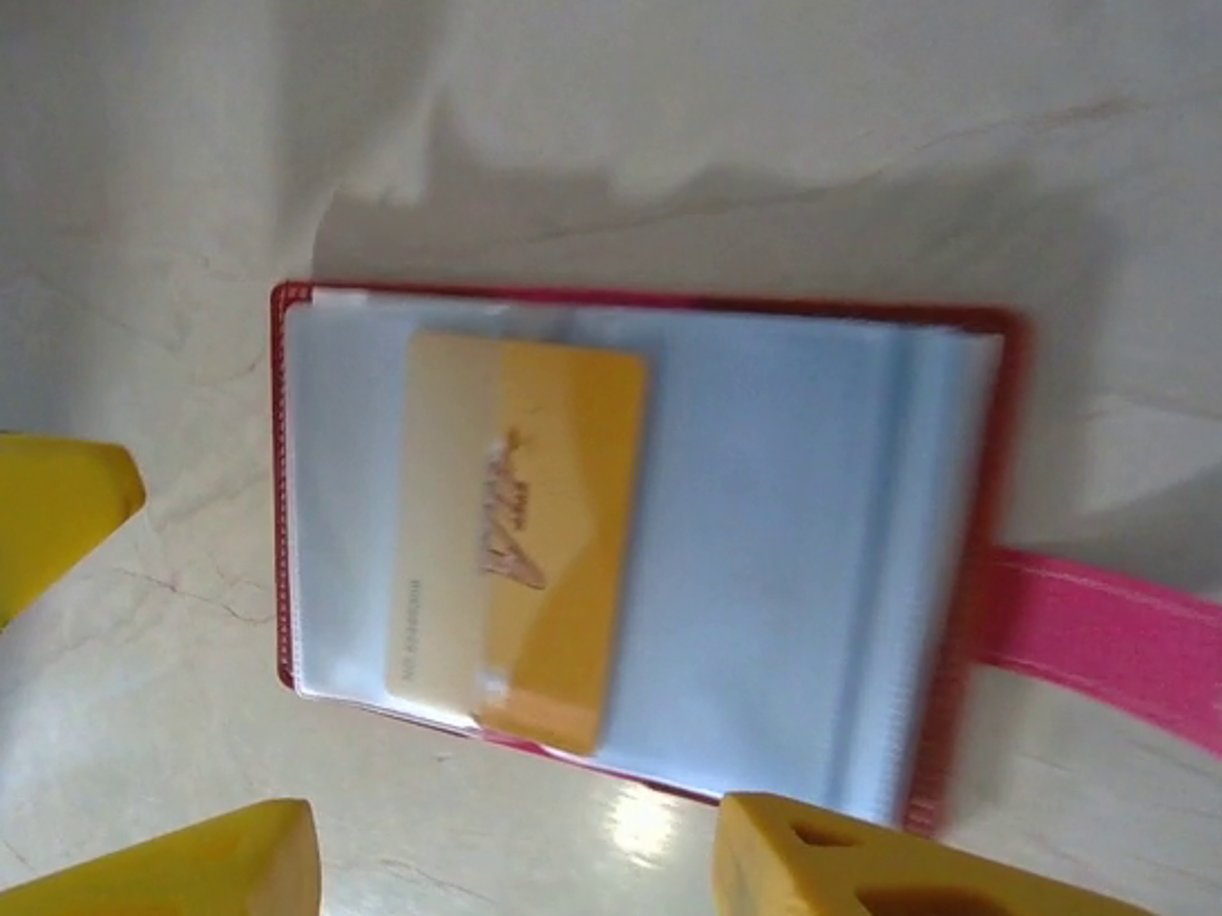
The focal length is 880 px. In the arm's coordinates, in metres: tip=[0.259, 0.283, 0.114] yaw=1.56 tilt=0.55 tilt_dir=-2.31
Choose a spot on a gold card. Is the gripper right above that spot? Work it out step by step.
Gold card: at (521, 427)
Where the gripper would land: (700, 650)
Gap right in the picture ≈ -0.036 m
Gap up in the picture ≈ 0.044 m
Picture right, in the arm's axes = (cos(yaw), sin(yaw)) = (cos(1.56), sin(1.56)) = (0.011, 1.000)
Picture up, in the arm's axes = (-sin(yaw), cos(yaw)) = (-1.000, 0.011)
Move = gap right · picture right + gap up · picture up = -0.036 · (0.011, 1.000) + 0.044 · (-1.000, 0.011) = (-0.044, -0.036) m
Target = tip + move = (0.259, 0.283) + (-0.044, -0.036) = (0.215, 0.247) m
Distance to move = √((-0.044)² + (-0.036)²) = 0.057 m
Lined up (within 0.02 m)? 0.057 ≥ 0.02, so no
